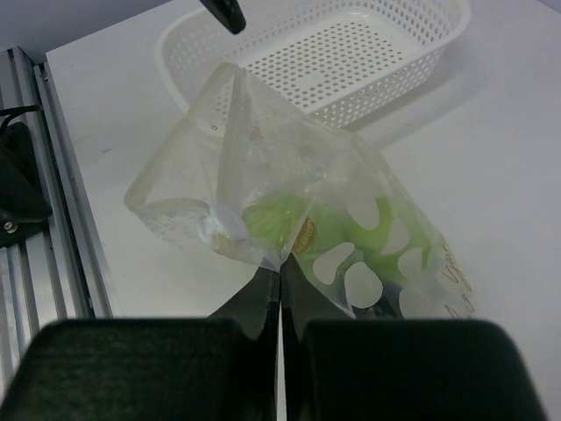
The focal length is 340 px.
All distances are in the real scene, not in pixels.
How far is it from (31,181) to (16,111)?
5.60 inches

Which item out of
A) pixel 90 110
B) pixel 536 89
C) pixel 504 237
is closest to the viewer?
pixel 504 237

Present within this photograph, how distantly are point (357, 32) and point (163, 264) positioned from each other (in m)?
0.429

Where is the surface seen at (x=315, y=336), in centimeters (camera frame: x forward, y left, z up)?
(3.7, -0.3, -1.3)

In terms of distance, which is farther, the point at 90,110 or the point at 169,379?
the point at 90,110

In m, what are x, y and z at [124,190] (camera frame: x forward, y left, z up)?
(0.425, 0.199, 0.029)

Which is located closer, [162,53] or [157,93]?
[162,53]

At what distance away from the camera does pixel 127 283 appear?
1.202 ft

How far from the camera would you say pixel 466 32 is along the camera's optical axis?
1.610ft

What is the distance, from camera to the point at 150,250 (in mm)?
382

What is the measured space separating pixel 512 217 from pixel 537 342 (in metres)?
0.124

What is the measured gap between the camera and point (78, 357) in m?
0.032

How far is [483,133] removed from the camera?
0.406m

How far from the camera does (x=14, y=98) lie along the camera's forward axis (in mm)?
531

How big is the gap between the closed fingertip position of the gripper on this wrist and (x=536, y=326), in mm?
287

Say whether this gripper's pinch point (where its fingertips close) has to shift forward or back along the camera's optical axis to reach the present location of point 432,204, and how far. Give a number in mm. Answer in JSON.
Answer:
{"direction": "forward", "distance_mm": 221}

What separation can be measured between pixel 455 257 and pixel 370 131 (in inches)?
7.14

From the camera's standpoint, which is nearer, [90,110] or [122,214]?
[122,214]

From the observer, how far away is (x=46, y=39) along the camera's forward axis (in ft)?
1.996

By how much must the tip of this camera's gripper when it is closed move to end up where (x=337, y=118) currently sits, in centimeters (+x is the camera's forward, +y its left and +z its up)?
(23.6, -6.1, 12.7)

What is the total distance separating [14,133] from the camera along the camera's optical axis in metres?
0.481

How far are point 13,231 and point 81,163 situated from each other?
113mm

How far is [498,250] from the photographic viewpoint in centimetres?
33.9

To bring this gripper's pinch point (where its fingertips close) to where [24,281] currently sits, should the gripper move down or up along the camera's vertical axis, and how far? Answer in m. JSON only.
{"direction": "down", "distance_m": 0.056}

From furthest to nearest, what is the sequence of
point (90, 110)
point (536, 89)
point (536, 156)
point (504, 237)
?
point (90, 110), point (536, 89), point (536, 156), point (504, 237)

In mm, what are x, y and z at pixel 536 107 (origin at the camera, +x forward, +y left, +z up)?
(416, -309, 131)

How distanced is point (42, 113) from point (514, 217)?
0.654 metres
